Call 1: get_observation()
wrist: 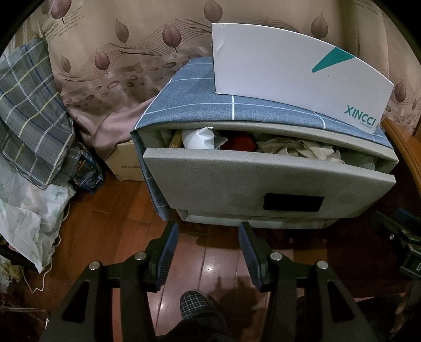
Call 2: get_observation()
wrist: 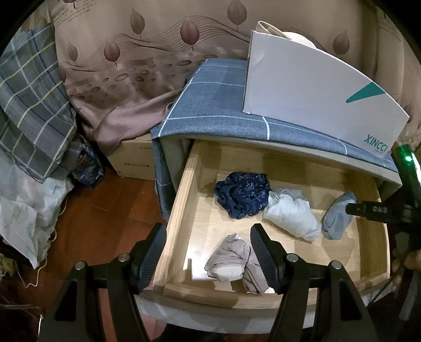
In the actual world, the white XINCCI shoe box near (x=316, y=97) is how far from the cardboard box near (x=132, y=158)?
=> 23.9in.
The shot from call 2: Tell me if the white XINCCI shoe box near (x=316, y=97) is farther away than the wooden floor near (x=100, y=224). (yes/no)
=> No.
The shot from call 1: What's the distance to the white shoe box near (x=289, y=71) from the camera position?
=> 7.7in.
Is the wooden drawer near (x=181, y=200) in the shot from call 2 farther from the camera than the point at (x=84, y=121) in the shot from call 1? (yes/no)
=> No.
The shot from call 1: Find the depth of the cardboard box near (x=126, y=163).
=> 25.7in.
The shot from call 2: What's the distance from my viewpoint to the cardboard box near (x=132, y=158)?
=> 22.7in.
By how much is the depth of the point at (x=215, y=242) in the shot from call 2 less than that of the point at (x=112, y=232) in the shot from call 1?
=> 12.9in.
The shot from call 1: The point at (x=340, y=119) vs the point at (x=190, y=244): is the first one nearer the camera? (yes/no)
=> Yes.
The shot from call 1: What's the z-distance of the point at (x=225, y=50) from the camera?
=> 7.5in.
